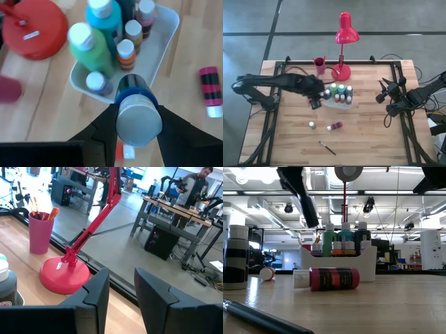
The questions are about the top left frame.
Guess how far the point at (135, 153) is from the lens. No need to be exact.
It's about 30 cm away.
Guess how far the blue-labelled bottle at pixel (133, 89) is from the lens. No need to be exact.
It's about 11 cm away.
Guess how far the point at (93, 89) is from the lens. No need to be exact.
It's about 24 cm away.
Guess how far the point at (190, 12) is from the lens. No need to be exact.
It's about 34 cm away.
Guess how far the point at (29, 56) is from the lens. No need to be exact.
It's about 35 cm away.
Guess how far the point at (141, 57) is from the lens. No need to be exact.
It's about 33 cm away.
